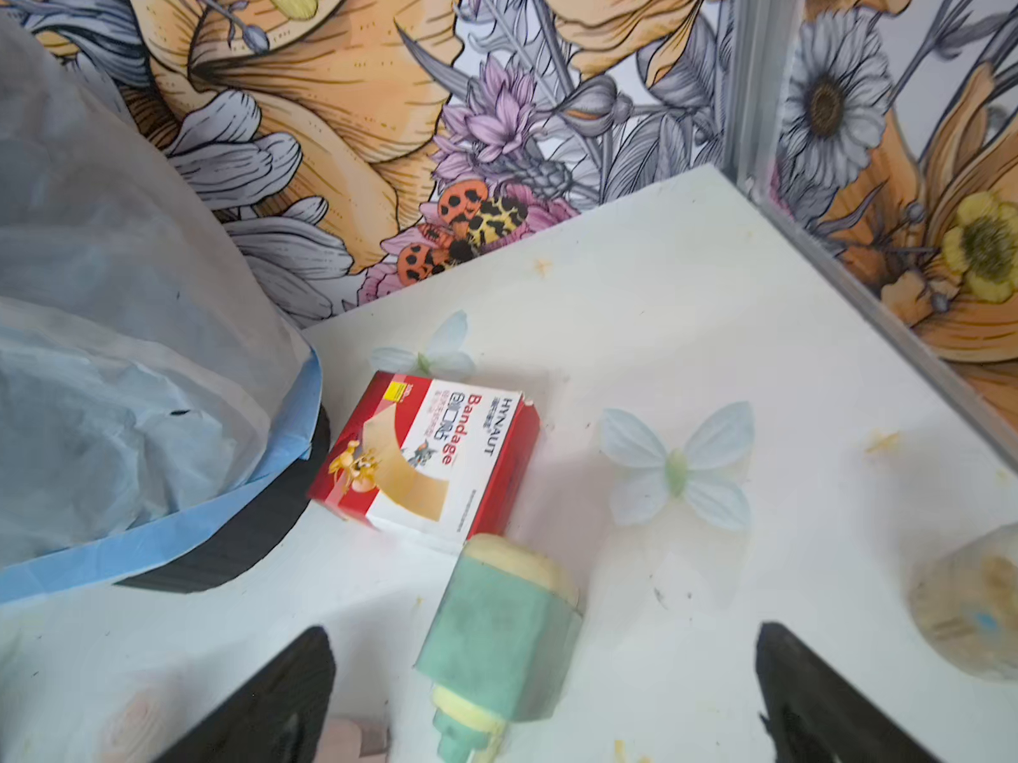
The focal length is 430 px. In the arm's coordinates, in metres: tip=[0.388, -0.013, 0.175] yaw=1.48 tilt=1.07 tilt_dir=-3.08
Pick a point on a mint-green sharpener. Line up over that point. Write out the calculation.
Mint-green sharpener: at (497, 648)
Where the gripper would land: (625, 681)
Gap right in the image ≈ -0.045 m
Gap up in the image ≈ 0.008 m
Image right, in the arm's axes = (cos(yaw), sin(yaw)) = (cos(1.48), sin(1.48)) = (0.091, 0.996)
Image up, in the arm's axes = (-sin(yaw), cos(yaw)) = (-0.996, 0.091)
Move = gap right * image right + gap up * image up = -0.045 * (0.091, 0.996) + 0.008 * (-0.996, 0.091) = (-0.012, -0.044) m
New position = tip + move = (0.388, -0.013) + (-0.012, -0.044) = (0.376, -0.057) m
Distance to move = sqrt((-0.012)^2 + (-0.044)^2) = 0.046 m
Lined up to begin with (within 0.02 m)? 0.046 >= 0.02, so no
